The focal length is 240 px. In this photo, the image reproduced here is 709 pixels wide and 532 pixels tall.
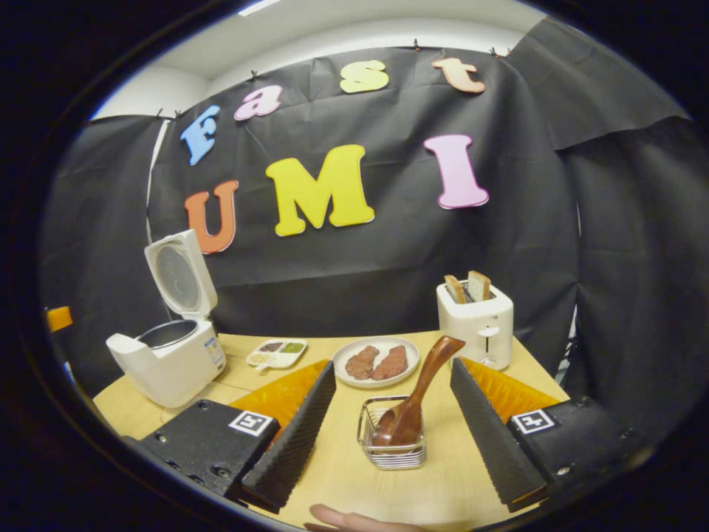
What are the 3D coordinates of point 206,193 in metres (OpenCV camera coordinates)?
(-0.645, -0.348, 0.826)

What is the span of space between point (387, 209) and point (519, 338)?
2.428 ft

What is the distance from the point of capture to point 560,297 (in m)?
0.639

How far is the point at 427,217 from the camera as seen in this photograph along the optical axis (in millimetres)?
711

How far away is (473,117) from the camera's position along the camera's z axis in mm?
617

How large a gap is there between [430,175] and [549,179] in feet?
1.537

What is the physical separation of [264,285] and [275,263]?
4.17 inches

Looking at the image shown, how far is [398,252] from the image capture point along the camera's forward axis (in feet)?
2.446

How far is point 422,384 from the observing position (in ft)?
0.758

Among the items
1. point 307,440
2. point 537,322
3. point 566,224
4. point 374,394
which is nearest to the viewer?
point 307,440

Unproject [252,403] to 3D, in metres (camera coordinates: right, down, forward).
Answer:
(-0.050, 0.070, 0.085)

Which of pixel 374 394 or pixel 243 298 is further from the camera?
pixel 243 298

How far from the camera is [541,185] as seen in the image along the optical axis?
1.993 feet

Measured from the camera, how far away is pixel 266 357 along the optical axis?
0.570 meters

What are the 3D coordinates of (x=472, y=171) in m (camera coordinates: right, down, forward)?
(0.377, -0.360, 0.658)

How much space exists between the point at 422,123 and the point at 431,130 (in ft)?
0.142

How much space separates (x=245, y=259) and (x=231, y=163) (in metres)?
0.453

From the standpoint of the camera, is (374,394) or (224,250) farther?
(224,250)

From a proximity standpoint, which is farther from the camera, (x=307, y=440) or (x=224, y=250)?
(x=224, y=250)

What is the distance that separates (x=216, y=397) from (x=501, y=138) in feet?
3.995

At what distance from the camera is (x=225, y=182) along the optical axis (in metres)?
0.807

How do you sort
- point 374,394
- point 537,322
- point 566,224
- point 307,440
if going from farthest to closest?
point 537,322, point 566,224, point 374,394, point 307,440

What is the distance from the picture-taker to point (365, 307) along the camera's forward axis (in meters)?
0.792
